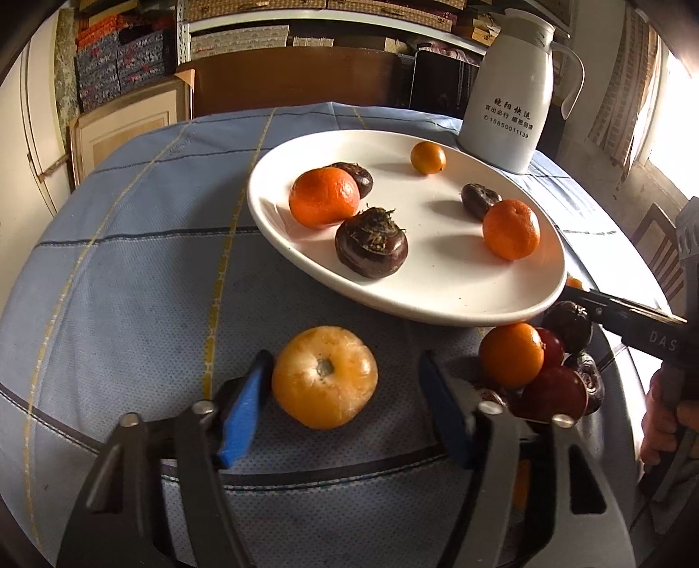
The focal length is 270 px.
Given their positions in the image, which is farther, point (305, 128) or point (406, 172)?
point (305, 128)

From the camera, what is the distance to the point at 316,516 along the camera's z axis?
0.269 ft

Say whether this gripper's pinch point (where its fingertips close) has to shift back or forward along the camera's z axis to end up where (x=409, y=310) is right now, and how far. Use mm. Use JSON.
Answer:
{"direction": "back", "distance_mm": 22}

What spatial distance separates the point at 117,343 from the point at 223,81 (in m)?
1.075

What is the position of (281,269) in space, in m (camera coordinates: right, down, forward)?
(-0.041, -0.012, 0.166)

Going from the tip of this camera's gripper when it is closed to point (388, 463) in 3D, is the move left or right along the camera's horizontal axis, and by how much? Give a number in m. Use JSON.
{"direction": "right", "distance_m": 0.019}

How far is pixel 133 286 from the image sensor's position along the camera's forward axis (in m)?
0.144

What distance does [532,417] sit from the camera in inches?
3.75

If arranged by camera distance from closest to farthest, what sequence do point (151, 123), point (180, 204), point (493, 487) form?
point (493, 487)
point (180, 204)
point (151, 123)

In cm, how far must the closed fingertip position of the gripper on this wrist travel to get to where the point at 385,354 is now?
2.2

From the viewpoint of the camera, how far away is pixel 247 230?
0.616 feet

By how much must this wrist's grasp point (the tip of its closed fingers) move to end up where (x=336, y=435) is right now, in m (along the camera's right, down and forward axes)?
(-0.004, 0.031, -0.023)

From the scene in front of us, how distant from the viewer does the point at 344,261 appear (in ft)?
0.487

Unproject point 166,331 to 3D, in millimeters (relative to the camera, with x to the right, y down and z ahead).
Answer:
(-103, 25, 129)

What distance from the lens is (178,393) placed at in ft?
0.355

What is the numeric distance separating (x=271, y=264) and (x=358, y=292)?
0.263 feet

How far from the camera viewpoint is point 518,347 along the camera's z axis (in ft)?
0.346

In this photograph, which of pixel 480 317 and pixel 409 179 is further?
pixel 409 179

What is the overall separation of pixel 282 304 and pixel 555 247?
8.25 inches

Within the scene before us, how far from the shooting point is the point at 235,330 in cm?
13.6

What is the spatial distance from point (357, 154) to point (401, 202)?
83 mm

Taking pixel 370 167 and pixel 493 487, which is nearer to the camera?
pixel 493 487

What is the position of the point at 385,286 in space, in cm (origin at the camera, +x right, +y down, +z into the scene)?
(2.2, -0.1, 14.8)

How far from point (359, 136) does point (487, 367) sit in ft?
0.838

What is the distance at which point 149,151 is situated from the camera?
0.954ft

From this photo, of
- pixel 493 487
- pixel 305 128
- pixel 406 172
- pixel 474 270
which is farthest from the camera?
pixel 305 128

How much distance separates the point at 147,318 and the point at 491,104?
19.12 inches
